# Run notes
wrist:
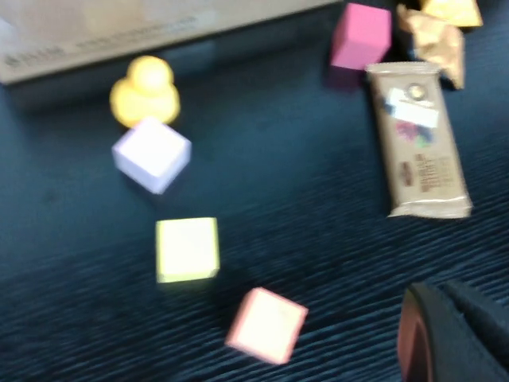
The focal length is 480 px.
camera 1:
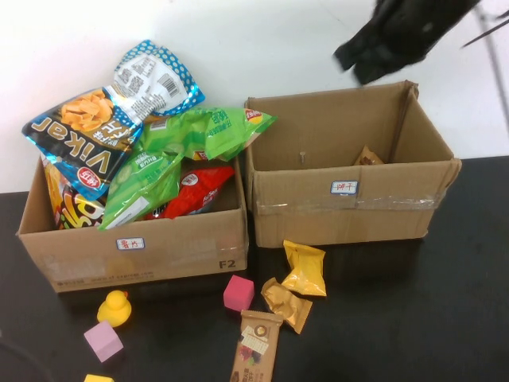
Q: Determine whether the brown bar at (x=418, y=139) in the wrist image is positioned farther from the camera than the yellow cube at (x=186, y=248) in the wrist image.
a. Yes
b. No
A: a
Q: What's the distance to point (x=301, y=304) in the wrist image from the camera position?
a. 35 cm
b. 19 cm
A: a
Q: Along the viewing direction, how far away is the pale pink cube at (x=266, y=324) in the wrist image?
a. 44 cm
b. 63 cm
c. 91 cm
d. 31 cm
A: d
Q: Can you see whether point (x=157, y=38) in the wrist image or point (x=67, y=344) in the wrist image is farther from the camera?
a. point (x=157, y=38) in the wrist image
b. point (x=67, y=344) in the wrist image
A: a
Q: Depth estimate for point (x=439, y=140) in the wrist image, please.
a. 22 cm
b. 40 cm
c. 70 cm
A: b
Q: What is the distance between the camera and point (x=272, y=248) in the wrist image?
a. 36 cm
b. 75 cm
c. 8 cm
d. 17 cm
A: a
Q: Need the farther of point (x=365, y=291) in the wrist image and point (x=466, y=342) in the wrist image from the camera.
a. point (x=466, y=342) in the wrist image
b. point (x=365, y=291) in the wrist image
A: b
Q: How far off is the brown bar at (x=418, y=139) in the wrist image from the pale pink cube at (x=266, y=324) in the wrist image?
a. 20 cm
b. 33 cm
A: a
